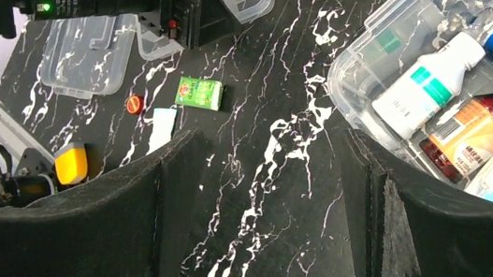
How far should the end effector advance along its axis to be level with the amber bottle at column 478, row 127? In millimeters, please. 75 mm from the fingertips.
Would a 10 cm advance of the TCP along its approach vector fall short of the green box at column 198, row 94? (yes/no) yes
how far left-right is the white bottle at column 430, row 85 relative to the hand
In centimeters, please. Roughly 12.6 cm to the right for the white bottle at column 430, row 85.
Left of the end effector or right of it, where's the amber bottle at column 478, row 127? The answer is right.
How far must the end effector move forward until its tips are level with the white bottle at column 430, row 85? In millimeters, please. Looks like 116 mm.
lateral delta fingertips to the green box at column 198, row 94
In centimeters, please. Close to 9.9 cm to the left.
